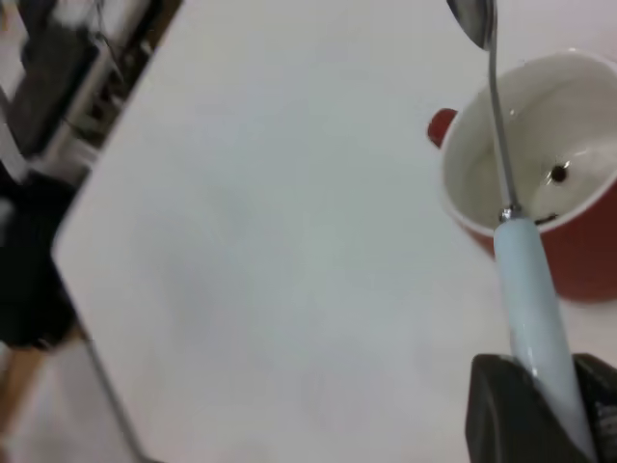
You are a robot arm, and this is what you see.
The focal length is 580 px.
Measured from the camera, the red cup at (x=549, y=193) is 266mm away.
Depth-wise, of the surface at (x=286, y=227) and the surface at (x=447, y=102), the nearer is the surface at (x=447, y=102).
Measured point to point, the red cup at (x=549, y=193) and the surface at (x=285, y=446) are 222mm apart.
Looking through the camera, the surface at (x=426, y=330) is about 327mm away.
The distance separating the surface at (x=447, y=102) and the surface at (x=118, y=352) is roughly 377mm.
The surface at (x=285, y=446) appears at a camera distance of 374mm.
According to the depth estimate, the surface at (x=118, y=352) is 555mm from the camera.
